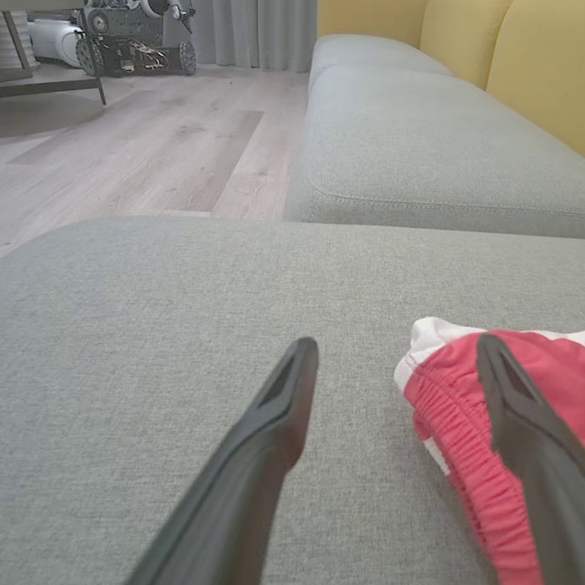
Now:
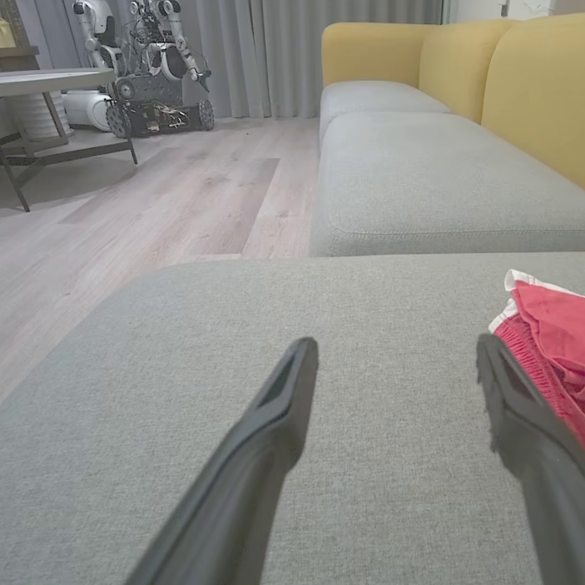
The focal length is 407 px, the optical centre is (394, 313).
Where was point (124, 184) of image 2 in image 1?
[87, 125]
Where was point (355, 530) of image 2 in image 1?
out of view
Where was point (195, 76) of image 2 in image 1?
[177, 14]
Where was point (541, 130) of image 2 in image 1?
[554, 101]
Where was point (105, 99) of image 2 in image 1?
[75, 31]
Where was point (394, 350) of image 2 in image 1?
[379, 362]
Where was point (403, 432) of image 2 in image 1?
[385, 502]
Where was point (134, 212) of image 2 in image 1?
[95, 157]
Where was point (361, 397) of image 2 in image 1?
[325, 436]
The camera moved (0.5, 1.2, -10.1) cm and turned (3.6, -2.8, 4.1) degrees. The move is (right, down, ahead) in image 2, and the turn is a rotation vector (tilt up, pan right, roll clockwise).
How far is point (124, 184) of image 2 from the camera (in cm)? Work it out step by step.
In image 1: (87, 125)
Lens distortion: too large to triangulate
Depth ≈ 187.8 cm
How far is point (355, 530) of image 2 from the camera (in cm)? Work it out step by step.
In image 1: out of view, so can't triangulate
Depth ≈ 21.9 cm
